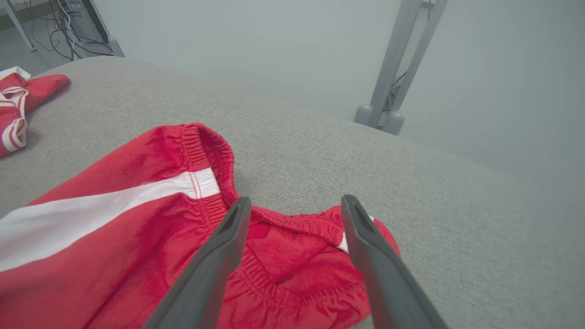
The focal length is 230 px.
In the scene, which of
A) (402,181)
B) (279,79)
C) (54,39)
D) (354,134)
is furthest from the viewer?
(54,39)

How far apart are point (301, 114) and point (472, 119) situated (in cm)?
38.7

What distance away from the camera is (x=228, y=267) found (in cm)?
7.8

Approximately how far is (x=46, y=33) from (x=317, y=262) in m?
1.681

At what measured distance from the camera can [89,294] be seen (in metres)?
0.113

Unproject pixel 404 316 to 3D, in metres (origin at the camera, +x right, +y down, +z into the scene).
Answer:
(0.029, 0.034, 0.056)

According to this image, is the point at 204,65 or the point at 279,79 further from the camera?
the point at 204,65

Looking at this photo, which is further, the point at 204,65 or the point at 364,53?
the point at 204,65

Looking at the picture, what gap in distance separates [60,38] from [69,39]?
7.2cm

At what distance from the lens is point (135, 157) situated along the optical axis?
0.499 feet

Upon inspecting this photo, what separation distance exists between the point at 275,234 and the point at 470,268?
159 mm

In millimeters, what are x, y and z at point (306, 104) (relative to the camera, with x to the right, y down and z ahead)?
(39, -212, 607)

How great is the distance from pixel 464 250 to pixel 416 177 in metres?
0.082

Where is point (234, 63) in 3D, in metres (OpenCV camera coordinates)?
(-0.161, -0.333, 0.625)

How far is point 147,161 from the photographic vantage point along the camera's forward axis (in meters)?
0.155

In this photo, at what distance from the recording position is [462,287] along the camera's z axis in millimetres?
166

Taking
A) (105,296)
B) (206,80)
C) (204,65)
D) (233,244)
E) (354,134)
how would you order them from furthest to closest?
(204,65), (206,80), (354,134), (105,296), (233,244)

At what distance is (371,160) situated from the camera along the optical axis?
9.92 inches

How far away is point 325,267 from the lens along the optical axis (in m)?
0.151

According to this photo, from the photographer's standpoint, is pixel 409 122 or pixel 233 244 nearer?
pixel 233 244

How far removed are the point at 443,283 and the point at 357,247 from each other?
0.437 ft

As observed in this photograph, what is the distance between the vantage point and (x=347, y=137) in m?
0.275

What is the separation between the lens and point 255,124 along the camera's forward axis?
27.7cm
